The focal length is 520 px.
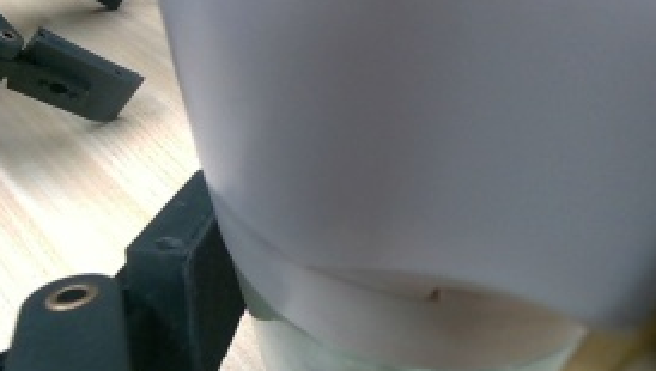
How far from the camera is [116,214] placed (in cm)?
18.4

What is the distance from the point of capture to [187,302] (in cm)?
7.3

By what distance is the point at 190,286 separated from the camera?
0.240ft

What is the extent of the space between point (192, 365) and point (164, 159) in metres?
0.138

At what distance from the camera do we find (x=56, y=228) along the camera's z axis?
7.14 inches

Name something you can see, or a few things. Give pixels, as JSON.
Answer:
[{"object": "cap", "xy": [482, 87]}]

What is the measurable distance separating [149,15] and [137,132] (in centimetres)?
9.3

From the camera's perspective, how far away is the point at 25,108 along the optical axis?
0.735 ft

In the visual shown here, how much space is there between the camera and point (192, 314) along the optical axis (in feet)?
0.243

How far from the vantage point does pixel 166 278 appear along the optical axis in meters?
0.073

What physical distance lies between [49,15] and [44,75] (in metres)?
0.117

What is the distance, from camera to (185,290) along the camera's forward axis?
0.073m

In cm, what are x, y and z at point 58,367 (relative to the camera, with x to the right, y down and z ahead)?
(-2.9, 2.0, 5.9)

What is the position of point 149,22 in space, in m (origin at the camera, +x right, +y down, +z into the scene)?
(-0.090, -0.083, 0.268)
